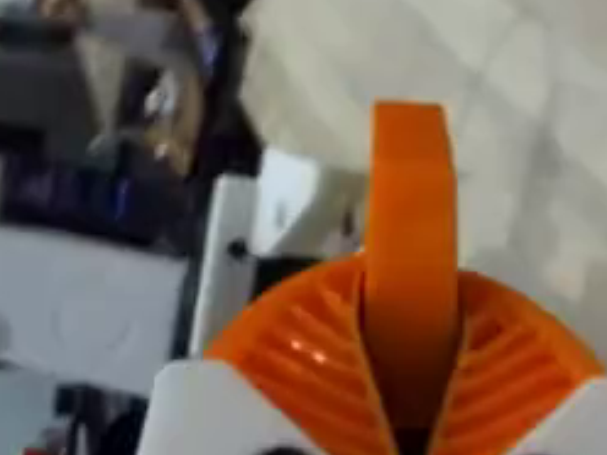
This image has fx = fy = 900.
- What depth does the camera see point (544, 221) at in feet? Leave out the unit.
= 1.5
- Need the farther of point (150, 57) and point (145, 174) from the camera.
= point (150, 57)
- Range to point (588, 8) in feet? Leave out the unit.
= 1.5
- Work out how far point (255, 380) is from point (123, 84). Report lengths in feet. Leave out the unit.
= 6.6
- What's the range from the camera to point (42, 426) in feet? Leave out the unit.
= 8.7
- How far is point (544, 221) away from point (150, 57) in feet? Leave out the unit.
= 4.1
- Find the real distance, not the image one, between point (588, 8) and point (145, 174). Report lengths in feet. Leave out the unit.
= 2.7
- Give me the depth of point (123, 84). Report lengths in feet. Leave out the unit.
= 6.9
